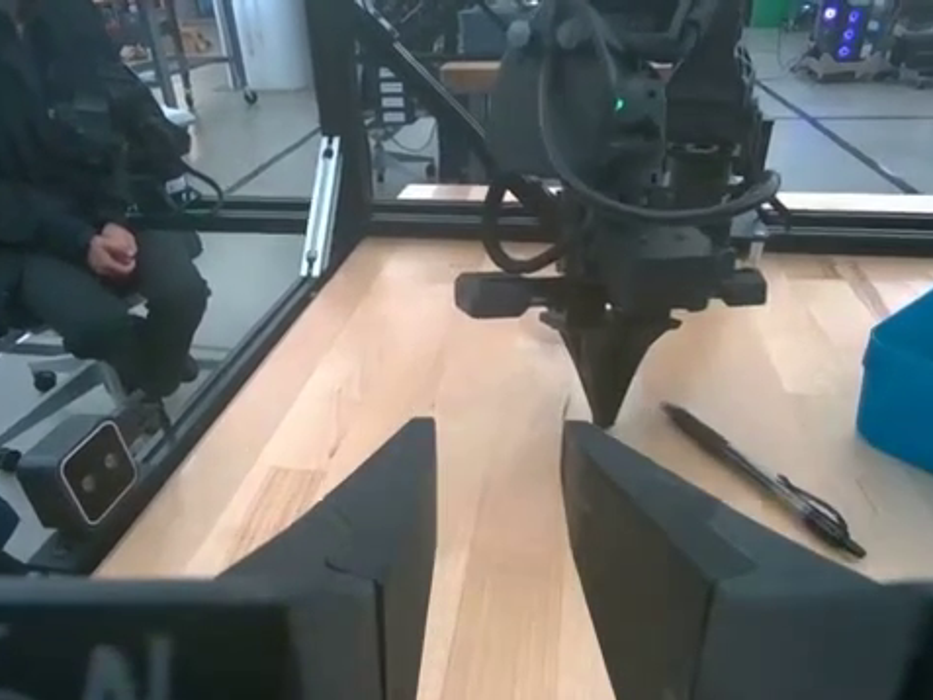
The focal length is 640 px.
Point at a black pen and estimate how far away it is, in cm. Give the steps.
Location: (824, 521)
Opposite edges: (669, 402), (865, 553)
Size in pixels = √((865 − 669)² + (553 − 402)²) = 247 px
Real size ≈ 13.6 cm
Depth = focal length × real size / size in pixels = 640 × 13.6 / 247 = 35.2 cm
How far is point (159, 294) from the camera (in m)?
1.454
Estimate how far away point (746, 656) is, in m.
0.054
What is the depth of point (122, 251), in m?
1.394
